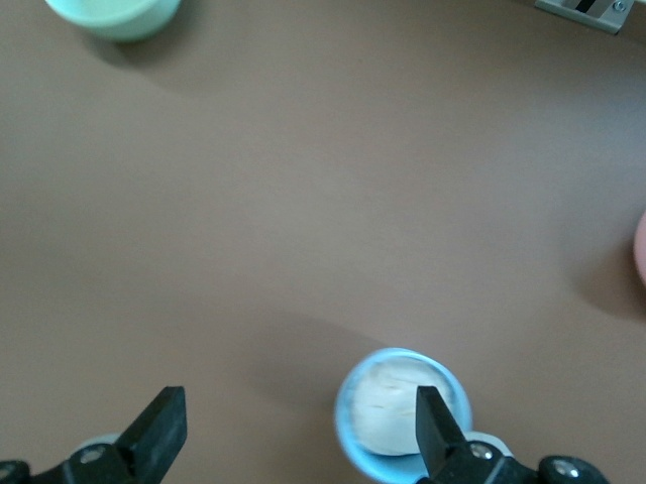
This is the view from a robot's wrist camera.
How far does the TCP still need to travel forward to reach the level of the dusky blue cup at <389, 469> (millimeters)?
78 mm
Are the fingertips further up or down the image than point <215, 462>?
up
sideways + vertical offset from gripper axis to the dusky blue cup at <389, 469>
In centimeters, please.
5.1 cm right, 8.8 cm down
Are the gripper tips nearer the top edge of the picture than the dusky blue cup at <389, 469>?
yes
